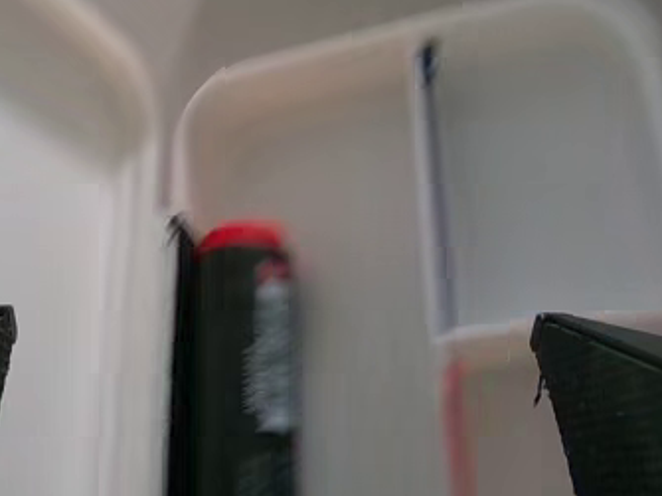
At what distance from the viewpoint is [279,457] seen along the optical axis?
0.13 meters

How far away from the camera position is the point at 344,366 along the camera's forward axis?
0.14 meters

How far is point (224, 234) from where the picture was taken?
0.15 m

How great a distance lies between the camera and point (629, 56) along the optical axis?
0.483 ft

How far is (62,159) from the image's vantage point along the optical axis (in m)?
0.15

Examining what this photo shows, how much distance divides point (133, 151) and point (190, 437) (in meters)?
0.07

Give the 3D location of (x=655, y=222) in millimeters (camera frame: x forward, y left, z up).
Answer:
(133, -52, 4)

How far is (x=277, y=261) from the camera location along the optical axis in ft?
0.49

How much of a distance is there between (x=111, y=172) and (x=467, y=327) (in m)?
0.08

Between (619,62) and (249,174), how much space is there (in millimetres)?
73

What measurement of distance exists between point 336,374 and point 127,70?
0.08 m

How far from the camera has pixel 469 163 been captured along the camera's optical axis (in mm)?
150

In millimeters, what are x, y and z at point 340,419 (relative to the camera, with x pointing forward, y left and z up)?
(138, -1, -31)

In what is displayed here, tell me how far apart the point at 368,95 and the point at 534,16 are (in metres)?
0.04

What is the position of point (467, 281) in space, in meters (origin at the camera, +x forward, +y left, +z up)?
(0.140, -0.023, -0.006)

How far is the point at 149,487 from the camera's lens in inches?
5.23

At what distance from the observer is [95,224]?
0.16 m
